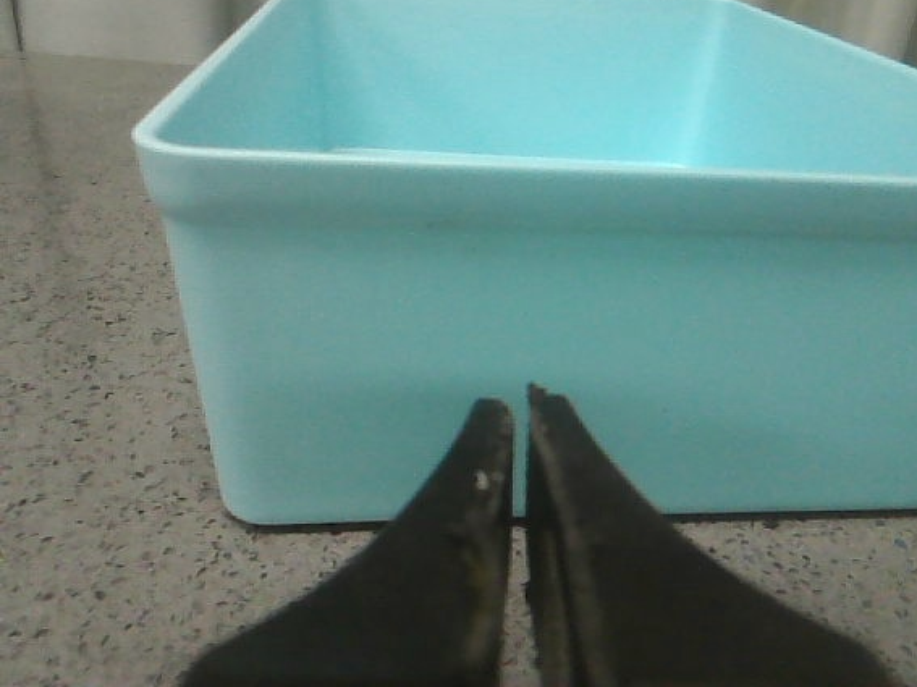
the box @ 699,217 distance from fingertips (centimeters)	7.8
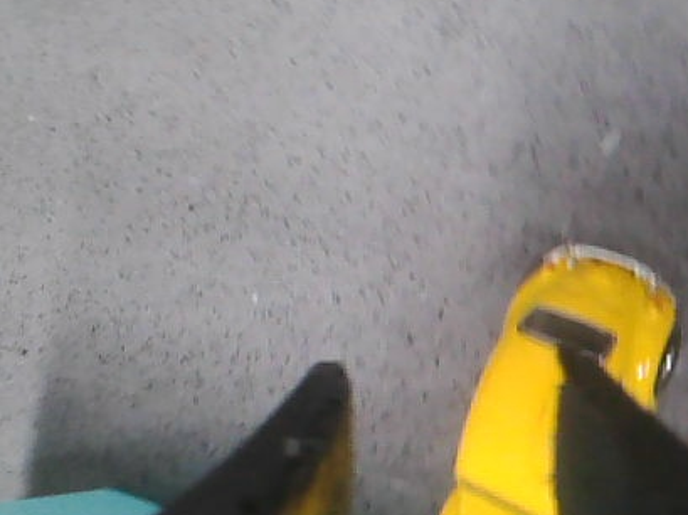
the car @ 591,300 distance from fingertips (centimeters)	11.4
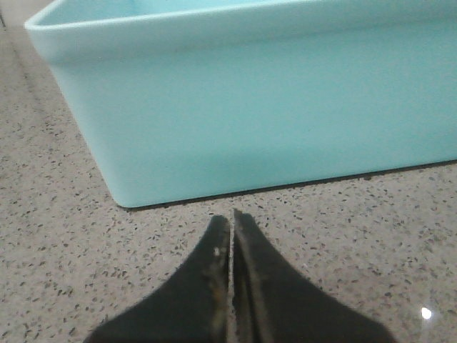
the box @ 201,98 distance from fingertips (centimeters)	7.3
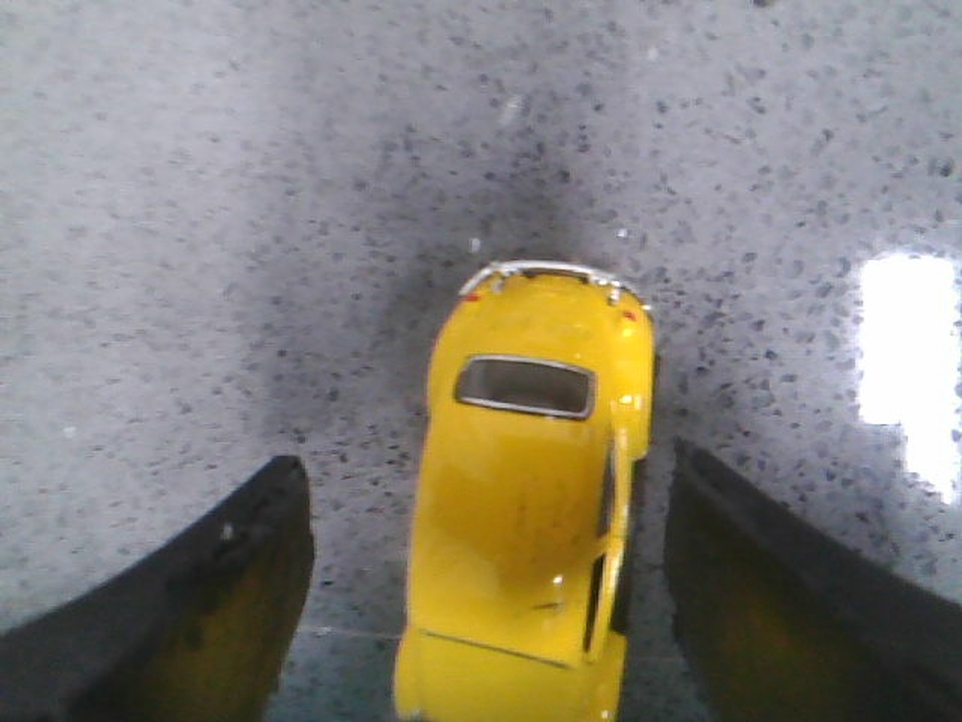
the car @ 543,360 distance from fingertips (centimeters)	3.6
